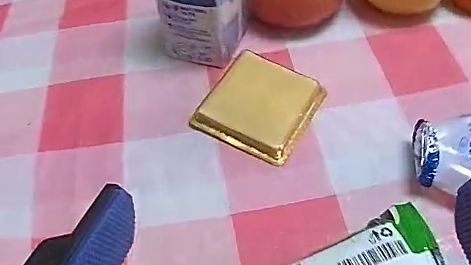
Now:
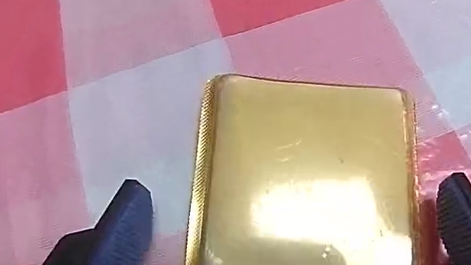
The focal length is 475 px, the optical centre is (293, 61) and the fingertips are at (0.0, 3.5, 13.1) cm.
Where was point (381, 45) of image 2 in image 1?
[304, 142]
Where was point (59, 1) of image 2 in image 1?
[122, 91]
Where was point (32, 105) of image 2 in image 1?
[99, 146]
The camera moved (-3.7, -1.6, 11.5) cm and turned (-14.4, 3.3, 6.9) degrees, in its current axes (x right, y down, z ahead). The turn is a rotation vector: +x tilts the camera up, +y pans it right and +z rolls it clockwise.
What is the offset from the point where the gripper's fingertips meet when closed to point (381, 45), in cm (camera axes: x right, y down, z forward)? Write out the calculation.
In image 1: (304, 142)
Lens distortion: small
Corrected for the turn = (304, 142) rotated by (14.4, -3.3, -6.9) degrees = (279, 22)
Parallax in x = 279 - 381 = -102 px
Pixels from centre = 279 - 293 = -14 px
Depth = (focal length × move right - pixels from centre × move ahead) / parallax = (475 × (-3.7) - (-14) × 11.5) / (-102) = (-1757.5 - (-161)) / (-102) = -1596.5 / (-102) = 15.7 cm
Right of the camera = (x - centre x) × depth / focal length = (381 - 293) × 15.7 / 475 = 2.9 cm
Down from the camera = (y - centre y) × depth / focal length = (45 - 61) × 15.7 / 475 = -0.5 cm
From the fingertips = (right, down, depth) - fingertips = (2.9, -0.5, 15.7) - (0.0, 3.5, 13.1) = (2.9, -4.0, 2.6) cm
Would closing now pinch that exact spot? no
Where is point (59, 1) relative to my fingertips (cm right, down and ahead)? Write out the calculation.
In image 1: (122, 91)
Lens distortion: too large to triangulate
Estimated depth ≈ 16.6 cm
Right of the camera ≈ -9.0 cm
Down from the camera ≈ -2.3 cm
From the fingertips = (right, down, depth) - fingertips = (-9.0, -2.3, 16.6) - (0.0, 3.5, 13.1) = (-9.0, -5.8, 3.5) cm
Would closing now pinch that exact spot? no
